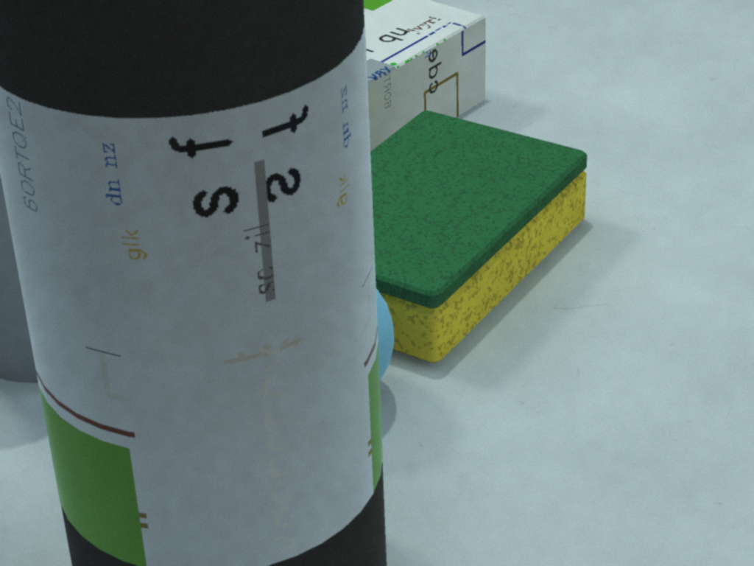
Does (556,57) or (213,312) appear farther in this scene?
(556,57)

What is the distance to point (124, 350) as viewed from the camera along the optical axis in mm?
324

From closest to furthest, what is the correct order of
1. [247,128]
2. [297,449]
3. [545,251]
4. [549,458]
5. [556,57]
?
[247,128], [297,449], [549,458], [545,251], [556,57]

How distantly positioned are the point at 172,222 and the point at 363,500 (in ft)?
0.309

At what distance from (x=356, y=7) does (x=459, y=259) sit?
0.177 meters

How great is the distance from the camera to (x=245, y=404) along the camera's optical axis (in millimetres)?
331

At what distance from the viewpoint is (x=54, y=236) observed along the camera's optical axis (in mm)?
316

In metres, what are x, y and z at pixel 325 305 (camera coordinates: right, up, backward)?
(-0.010, -0.005, -0.331)

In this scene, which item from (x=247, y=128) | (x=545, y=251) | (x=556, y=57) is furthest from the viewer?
(x=556, y=57)

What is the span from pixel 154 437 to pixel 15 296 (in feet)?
0.463

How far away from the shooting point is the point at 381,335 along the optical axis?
1.471 ft

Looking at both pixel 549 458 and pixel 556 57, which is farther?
pixel 556 57

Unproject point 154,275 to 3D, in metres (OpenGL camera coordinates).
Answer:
(-0.042, 0.001, -0.313)

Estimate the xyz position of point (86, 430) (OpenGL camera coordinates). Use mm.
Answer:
(-60, -31, -342)

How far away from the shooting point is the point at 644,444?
449 millimetres

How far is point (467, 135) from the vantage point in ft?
1.796

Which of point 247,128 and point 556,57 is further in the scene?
point 556,57

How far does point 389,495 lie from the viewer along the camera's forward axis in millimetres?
435

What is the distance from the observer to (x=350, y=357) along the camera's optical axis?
0.346 m

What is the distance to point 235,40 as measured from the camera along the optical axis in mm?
290

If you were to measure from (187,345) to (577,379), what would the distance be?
7.14 inches

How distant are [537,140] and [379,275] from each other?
95 millimetres

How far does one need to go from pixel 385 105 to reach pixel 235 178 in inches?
10.85
